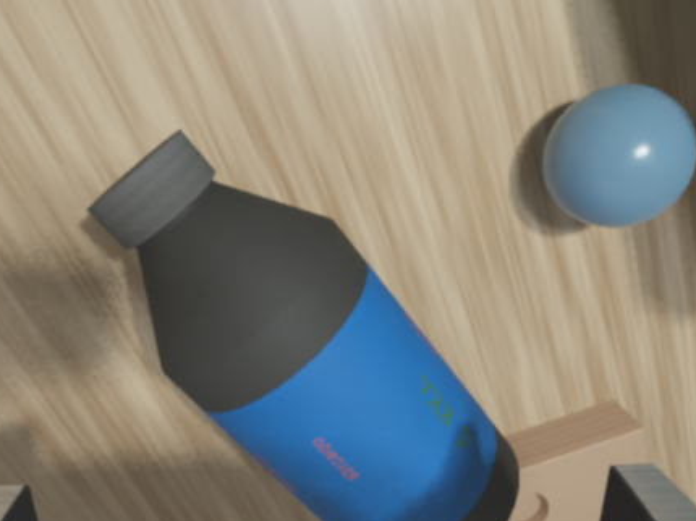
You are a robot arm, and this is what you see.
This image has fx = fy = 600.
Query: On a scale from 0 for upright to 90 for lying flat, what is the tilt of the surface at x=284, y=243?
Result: 33 degrees
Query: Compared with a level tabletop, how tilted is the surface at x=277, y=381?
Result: 2 degrees
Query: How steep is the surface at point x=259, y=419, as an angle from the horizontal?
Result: 24 degrees
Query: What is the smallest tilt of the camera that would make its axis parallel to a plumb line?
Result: 21 degrees
